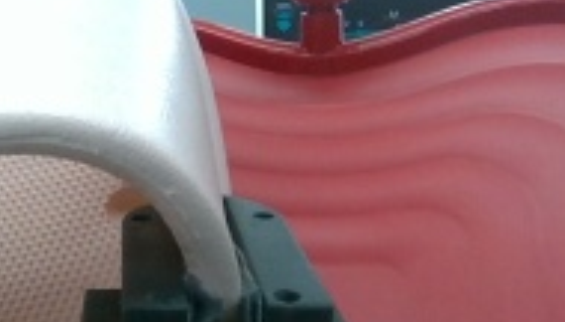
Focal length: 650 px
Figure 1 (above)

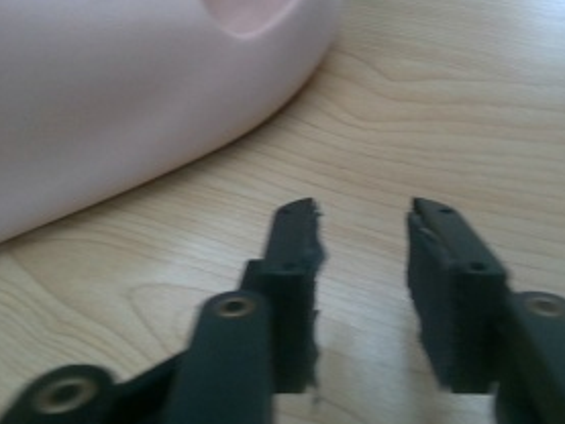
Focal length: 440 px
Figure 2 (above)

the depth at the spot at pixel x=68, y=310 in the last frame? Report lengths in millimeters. 151mm
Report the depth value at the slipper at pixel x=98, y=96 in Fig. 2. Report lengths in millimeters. 145mm
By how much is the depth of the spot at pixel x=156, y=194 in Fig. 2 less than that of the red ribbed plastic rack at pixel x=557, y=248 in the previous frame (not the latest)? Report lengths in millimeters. 35mm
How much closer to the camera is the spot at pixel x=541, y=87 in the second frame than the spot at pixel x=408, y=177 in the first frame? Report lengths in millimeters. 70mm
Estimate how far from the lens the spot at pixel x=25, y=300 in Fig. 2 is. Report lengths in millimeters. 157mm
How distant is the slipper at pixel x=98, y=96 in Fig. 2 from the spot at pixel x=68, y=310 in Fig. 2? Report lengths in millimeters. 70mm
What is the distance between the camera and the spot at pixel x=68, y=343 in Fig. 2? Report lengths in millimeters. 144mm
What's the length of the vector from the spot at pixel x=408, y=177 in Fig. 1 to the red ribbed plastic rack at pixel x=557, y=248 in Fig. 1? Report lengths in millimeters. 49mm
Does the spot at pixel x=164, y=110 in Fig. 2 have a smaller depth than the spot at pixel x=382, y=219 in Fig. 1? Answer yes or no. yes
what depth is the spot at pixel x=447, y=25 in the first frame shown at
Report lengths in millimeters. 275mm
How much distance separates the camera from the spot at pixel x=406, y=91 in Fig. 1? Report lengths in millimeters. 261mm
